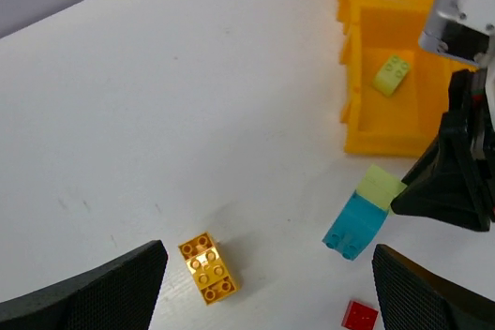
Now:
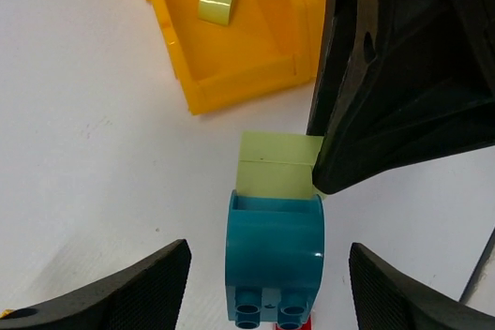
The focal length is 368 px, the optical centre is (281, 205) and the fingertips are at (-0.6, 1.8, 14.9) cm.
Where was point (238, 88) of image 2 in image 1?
[384, 146]
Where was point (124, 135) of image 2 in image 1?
[290, 147]
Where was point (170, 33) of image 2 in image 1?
[357, 97]
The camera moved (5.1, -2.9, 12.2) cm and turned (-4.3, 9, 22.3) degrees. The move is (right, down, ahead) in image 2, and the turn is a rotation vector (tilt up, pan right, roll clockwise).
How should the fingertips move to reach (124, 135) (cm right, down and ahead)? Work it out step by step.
In image 1: (290, 147)
Lens distortion: small
With the camera's turn undone = (290, 147) rotated by (4.3, -9, -22.3) degrees = (204, 130)
Disparity in x = 204 − 124 = 80 px
Pixels from centre = 204 − 281 = -77 px
Depth = (focal length × move right − pixels from centre × move ahead) ÷ disparity = (368 × 5.1 − (-77) × 12.2) ÷ 80 = (1876.8 − (-939.4)) ÷ 80 = 2816.2 ÷ 80 = 35.2 cm
Right of the camera ≈ -15.2 cm
Down from the camera ≈ -6.8 cm
From the fingertips = (right, down, depth) − fingertips = (-15.2, -6.8, 35.2) − (-0.6, 1.8, 14.9) = (-14.6, -8.6, 20.3) cm
Between the fingers? no
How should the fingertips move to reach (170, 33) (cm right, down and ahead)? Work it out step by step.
In image 1: (357, 97)
Lens distortion: small
With the camera's turn undone = (357, 97) rotated by (4.3, -9, -22.3) degrees = (248, 58)
Disparity in x = 248 − 170 = 78 px
Pixels from centre = 248 − 281 = -33 px
Depth = (focal length × move right − pixels from centre × move ahead) ÷ disparity = (368 × 5.1 − (-33) × 12.2) ÷ 78 = (1876.8 − (-402.6)) ÷ 78 = 2279.4 ÷ 78 = 29.2 cm
Right of the camera ≈ -9.0 cm
Down from the camera ≈ -13.8 cm
From the fingertips = (right, down, depth) − fingertips = (-9.0, -13.8, 29.2) − (-0.6, 1.8, 14.9) = (-8.4, -15.6, 14.3) cm
Between the fingers? no
